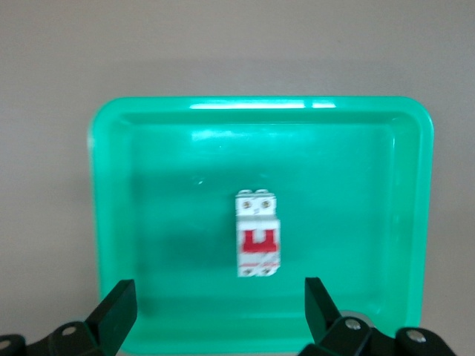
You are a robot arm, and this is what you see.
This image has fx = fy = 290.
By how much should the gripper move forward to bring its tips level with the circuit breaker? 8.3 cm
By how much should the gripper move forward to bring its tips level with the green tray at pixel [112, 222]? 12.6 cm
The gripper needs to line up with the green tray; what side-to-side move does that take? Left 11.5 cm
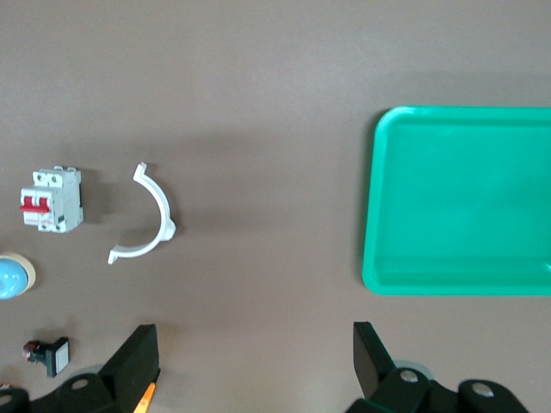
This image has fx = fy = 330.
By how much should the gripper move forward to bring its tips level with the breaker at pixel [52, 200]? 24.2 cm
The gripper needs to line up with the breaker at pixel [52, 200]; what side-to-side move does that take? Left 25.8 cm
